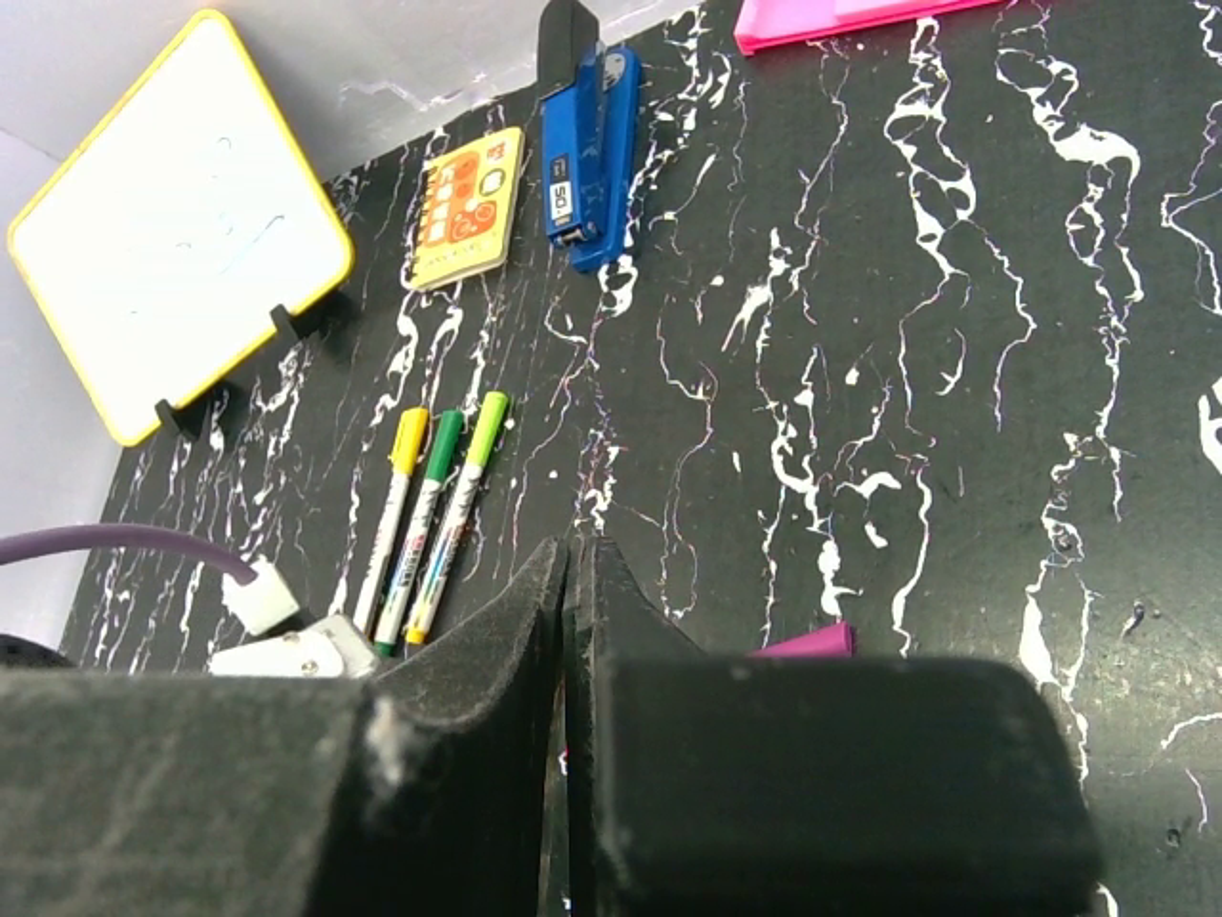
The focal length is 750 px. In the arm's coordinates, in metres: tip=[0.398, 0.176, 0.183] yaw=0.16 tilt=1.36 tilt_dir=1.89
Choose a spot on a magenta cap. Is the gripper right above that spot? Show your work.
Magenta cap: at (829, 640)
Where the gripper would land: (848, 665)
Gap right in the image ≈ -0.002 m
Gap up in the image ≈ 0.007 m
Image right, in the arm's axes = (cos(yaw), sin(yaw)) = (cos(0.16), sin(0.16)) = (0.987, 0.159)
Image up, in the arm's axes = (-sin(yaw), cos(yaw)) = (-0.159, 0.987)
Move = gap right × image right + gap up × image up = -0.002 × (0.987, 0.159) + 0.007 × (-0.159, 0.987) = (-0.003, 0.007) m
New position = tip + move = (0.398, 0.176) + (-0.003, 0.007) = (0.395, 0.183) m
Length of the move = √((-0.003)² + 0.007²) = 0.008 m
Lined up (within 0.02 m)? 0.008 < 0.02, so yes
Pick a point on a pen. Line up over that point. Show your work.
Pen: at (493, 402)
Where the gripper would land: (848, 665)
Gap right in the image ≈ -0.171 m
Gap up in the image ≈ 0.157 m
Image right, in the arm's axes = (cos(yaw), sin(yaw)) = (cos(0.16), sin(0.16)) = (0.987, 0.159)
Image up, in the arm's axes = (-sin(yaw), cos(yaw)) = (-0.159, 0.987)
Move = gap right × image right + gap up × image up = -0.171 × (0.987, 0.159) + 0.157 × (-0.159, 0.987) = (-0.194, 0.128) m
New position = tip + move = (0.398, 0.176) + (-0.194, 0.128) = (0.204, 0.304) m
Length of the move = √((-0.194)² + 0.128²) = 0.232 m
Lined up already (within 0.02 m)? 0.232 ≥ 0.02, so no
